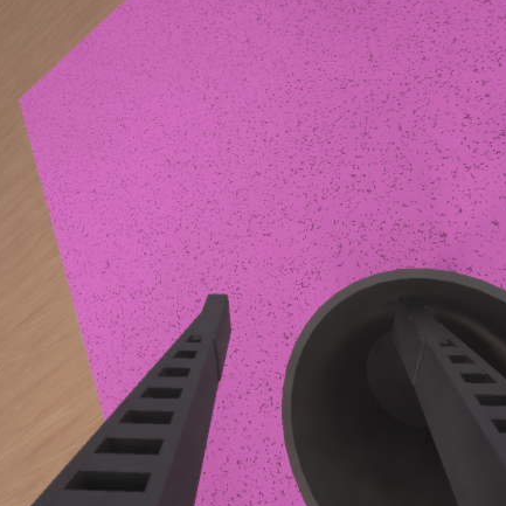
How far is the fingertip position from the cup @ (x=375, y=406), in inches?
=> 4 in.
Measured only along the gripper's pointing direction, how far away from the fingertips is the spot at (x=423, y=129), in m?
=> 0.14 m.
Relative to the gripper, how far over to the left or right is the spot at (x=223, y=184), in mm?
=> Left by 63 mm.
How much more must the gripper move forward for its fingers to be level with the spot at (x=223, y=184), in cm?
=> 17 cm.
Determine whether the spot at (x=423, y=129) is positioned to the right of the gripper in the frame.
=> Yes.
